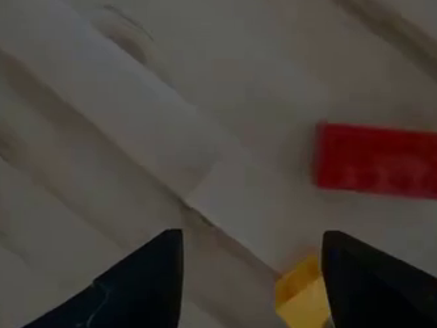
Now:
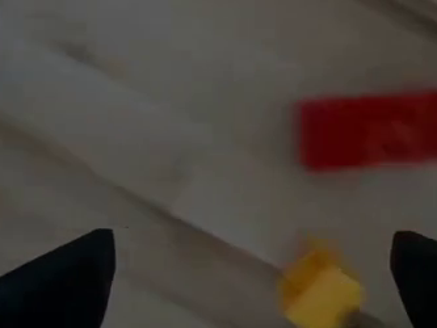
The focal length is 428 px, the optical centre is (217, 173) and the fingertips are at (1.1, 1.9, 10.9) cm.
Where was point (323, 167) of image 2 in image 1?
[331, 187]
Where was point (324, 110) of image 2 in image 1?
[341, 135]
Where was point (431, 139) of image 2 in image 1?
[433, 178]
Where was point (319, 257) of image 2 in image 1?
[313, 267]
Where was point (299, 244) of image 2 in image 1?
[298, 253]
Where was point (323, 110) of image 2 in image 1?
[340, 135]
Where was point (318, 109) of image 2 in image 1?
[335, 133]
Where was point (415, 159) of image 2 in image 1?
[416, 193]
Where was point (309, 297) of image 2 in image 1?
[298, 301]
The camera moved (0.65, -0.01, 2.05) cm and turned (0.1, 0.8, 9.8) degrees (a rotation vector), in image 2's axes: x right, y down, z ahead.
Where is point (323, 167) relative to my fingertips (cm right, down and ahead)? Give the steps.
In image 1: (331, 187)
Lens distortion: small
Corrected for the turn = (331, 187) rotated by (-0.1, -0.8, -9.8) degrees = (325, 169)
Disparity in x = 325 − 323 = 2 px, too small to triangulate
Estimated depth ≈ 19.1 cm
Right of the camera = (x − centre x) × depth / focal length = (323 − 217) × 19.1 / 428 = 4.7 cm
Down from the camera = (y − centre y) × depth / focal length = (167 − 173) × 19.1 / 428 = -0.3 cm
Offset = (right, down, depth) − fingertips = (4.7, -0.3, 19.1) − (1.1, 1.9, 10.9) = (3.6, -2.2, 8.2) cm
Would the fingertips close on that exact spot? no
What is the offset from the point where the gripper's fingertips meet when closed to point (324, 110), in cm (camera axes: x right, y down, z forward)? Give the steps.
In image 1: (341, 135)
Lens distortion: small
Corrected for the turn = (341, 135) rotated by (-0.1, -0.8, -9.8) degrees = (326, 116)
Disparity in y = 116 − 110 = 6 px, too small to triangulate
Estimated depth ≈ 19.0 cm
Right of the camera = (x − centre x) × depth / focal length = (324 − 217) × 19.0 / 428 = 4.8 cm
Down from the camera = (y − centre y) × depth / focal length = (110 − 173) × 19.0 / 428 = -2.8 cm
Offset = (right, down, depth) − fingertips = (4.8, -2.8, 19.0) − (1.1, 1.9, 10.9) = (3.7, -4.7, 8.1) cm
Would the fingertips close on that exact spot? no
